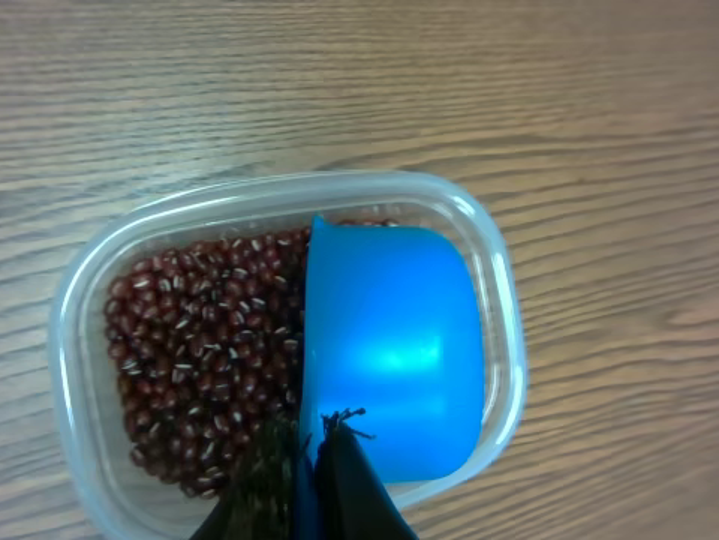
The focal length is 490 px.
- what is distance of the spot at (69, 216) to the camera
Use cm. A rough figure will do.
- 20 centimeters
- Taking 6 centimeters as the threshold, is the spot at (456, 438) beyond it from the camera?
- Yes
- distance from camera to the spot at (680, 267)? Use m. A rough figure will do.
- 0.32 meters
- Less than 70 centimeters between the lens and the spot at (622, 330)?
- Yes
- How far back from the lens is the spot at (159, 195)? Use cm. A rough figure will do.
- 21 centimeters
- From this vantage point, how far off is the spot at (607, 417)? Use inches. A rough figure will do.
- 12 inches
